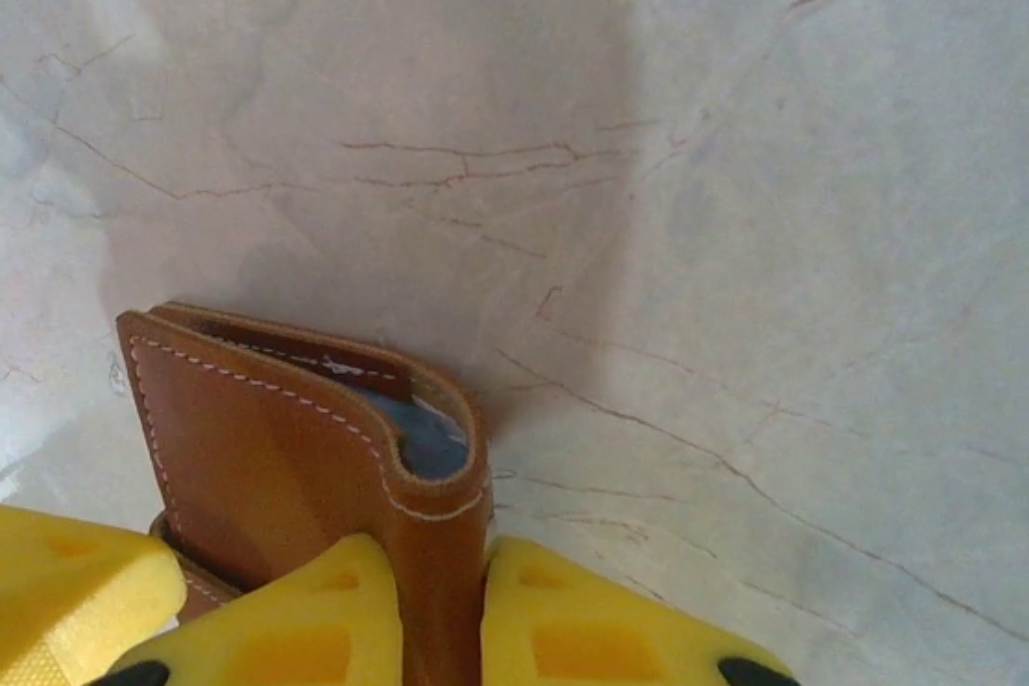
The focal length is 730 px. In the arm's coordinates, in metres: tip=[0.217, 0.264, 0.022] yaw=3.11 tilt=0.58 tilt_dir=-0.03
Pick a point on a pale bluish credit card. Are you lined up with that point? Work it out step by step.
Pale bluish credit card: pixel (433, 437)
Spot straight below the gripper: (490, 521)
Gap right in the image ~ 0.000 m
Gap up in the image ~ 0.023 m
Image right, in the arm's axes = (cos(yaw), sin(yaw)) = (cos(3.11), sin(3.11)) = (-1.000, 0.032)
Image up, in the arm's axes = (-sin(yaw), cos(yaw)) = (-0.032, -1.000)
Move = gap right * image right + gap up * image up = 0.000 * (-1.000, 0.032) + 0.023 * (-0.032, -1.000) = (-0.001, -0.023) m
New position = tip + move = (0.217, 0.264) + (-0.001, -0.023) = (0.216, 0.241) m
Length of the move = sqrt((-0.001)**2 + (-0.023)**2) = 0.023 m
Lined up (within 0.02 m)? 0.023 >= 0.02, so no
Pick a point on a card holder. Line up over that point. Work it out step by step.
Card holder: pixel (254, 435)
Spot straight below the gripper: (490, 521)
Gap right in the image ~ -0.027 m
Gap up in the image ~ 0.014 m
Image right, in the arm's axes = (cos(yaw), sin(yaw)) = (cos(3.11), sin(3.11)) = (-1.000, 0.032)
Image up, in the arm's axes = (-sin(yaw), cos(yaw)) = (-0.032, -1.000)
Move = gap right * image right + gap up * image up = -0.027 * (-1.000, 0.032) + 0.014 * (-0.032, -1.000) = (0.027, -0.015) m
New position = tip + move = (0.217, 0.264) + (0.027, -0.015) = (0.244, 0.249) m
Length of the move = sqrt(0.027**2 + (-0.015)**2) = 0.031 m
Lined up before moving (within 0.02 m)? 0.031 >= 0.02, so no
